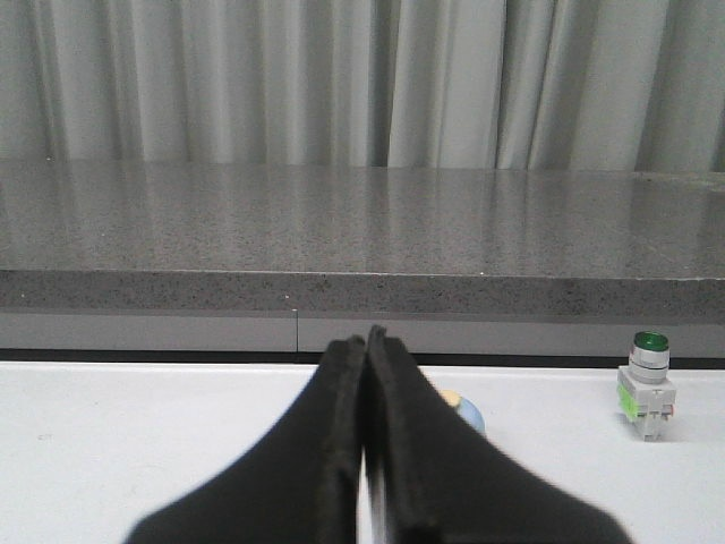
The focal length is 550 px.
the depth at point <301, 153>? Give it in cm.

112.7 centimeters.

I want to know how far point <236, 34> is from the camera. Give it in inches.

41.7 inches.

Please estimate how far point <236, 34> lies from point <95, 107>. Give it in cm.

32.8 centimeters.

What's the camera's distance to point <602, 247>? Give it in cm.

60.3 centimeters.

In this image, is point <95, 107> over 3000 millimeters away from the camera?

No.

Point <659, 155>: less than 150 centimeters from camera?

Yes.

